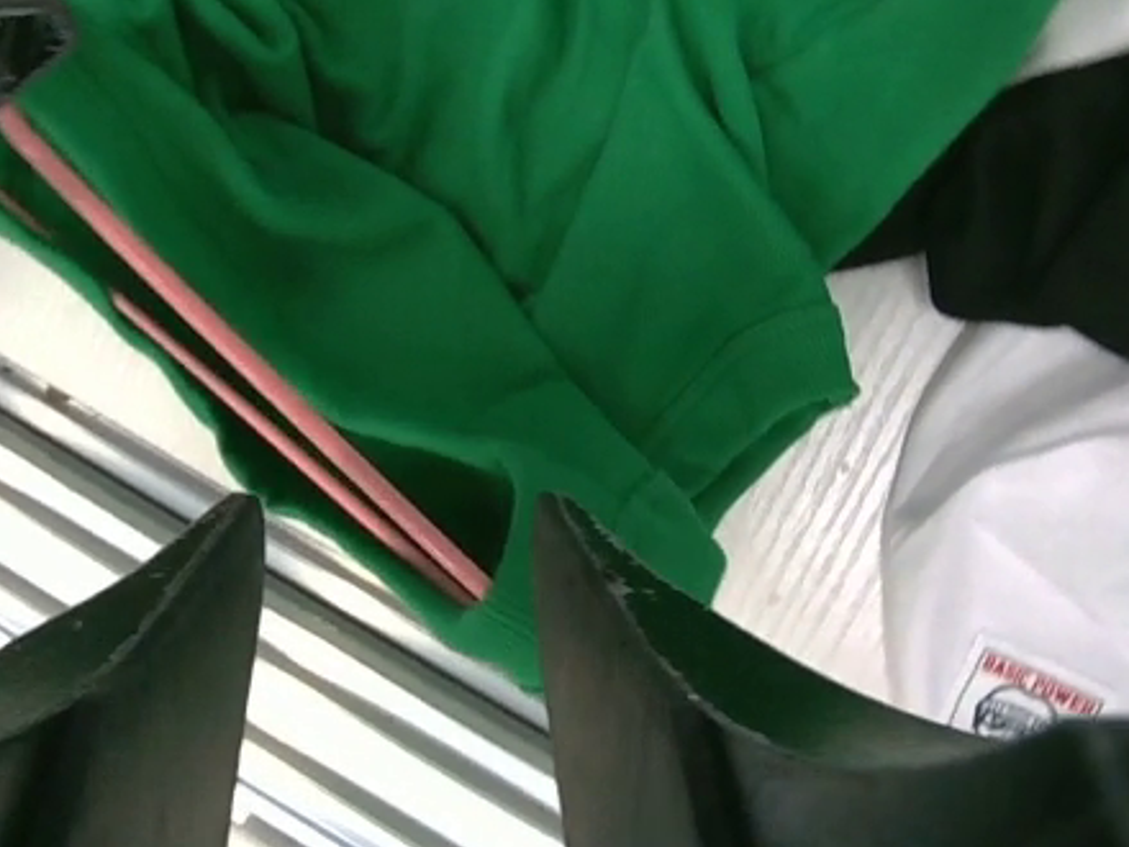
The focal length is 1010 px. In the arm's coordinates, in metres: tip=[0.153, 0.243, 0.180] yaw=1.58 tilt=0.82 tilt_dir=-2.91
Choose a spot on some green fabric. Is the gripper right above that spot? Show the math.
Green fabric: pixel (509, 70)
Going straight down, the gripper lands at: (515, 407)
Offset right in the picture ≈ -0.004 m
Offset up in the picture ≈ 0.097 m
Picture right, in the arm's axes = (cos(yaw), sin(yaw)) = (cos(1.58), sin(1.58)) = (-0.009, 1.000)
Picture up, in the arm's axes = (-sin(yaw), cos(yaw)) = (-1.000, -0.009)
Move = offset right × picture right + offset up × picture up = -0.004 × (-0.009, 1.000) + 0.097 × (-1.000, -0.009) = (-0.097, -0.005) m
New position = tip + move = (0.153, 0.243) + (-0.097, -0.005) = (0.056, 0.238) m
Distance to move = √((-0.097)² + (-0.005)²) = 0.097 m
Lined up (within 0.02 m)? 0.097 ≥ 0.02, so no
